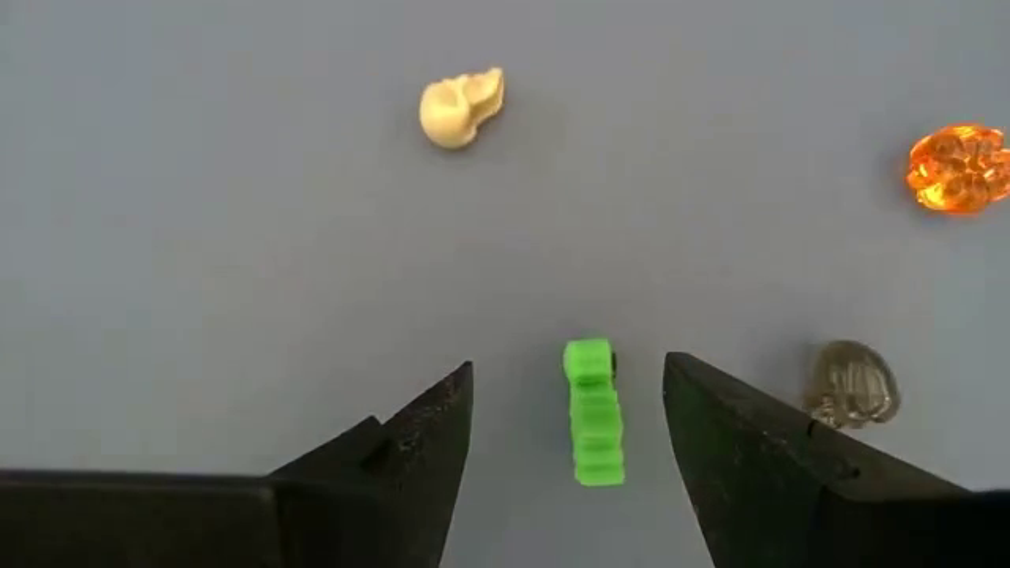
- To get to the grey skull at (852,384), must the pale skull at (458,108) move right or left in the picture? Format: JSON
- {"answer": "right"}
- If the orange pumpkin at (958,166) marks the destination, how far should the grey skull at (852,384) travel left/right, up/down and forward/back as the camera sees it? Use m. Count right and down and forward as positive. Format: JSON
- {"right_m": 0.03, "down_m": -0.05, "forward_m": 0.01}
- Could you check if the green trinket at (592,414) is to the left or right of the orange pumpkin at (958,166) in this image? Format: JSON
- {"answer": "left"}
